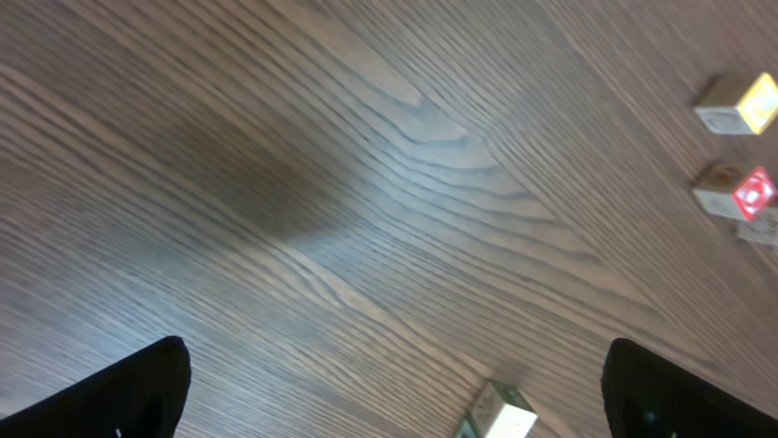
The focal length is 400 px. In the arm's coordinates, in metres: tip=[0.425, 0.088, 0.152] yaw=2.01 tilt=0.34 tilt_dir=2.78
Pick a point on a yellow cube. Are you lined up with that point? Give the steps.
Yellow cube: pixel (736, 108)
Where the gripper would land: (327, 218)
Error right in the picture: about 0.266 m
Error up in the picture: about 0.070 m
Picture right, in the arm's axes = (cos(yaw), sin(yaw)) = (cos(2.01), sin(2.01)) = (-0.425, 0.905)
Picture up, in the arm's axes = (-sin(yaw), cos(yaw)) = (-0.905, -0.425)
Move = error right * picture right + error up * picture up = 0.266 * (-0.425, 0.905) + 0.070 * (-0.905, -0.425) = (-0.176, 0.211) m
Goal = tip + move = (0.425, 0.088) + (-0.176, 0.211) = (0.249, 0.299) m
Distance to move = sqrt((-0.176)^2 + 0.211^2) = 0.275 m
Lined up (within 0.02 m)? 0.275 >= 0.02, so no
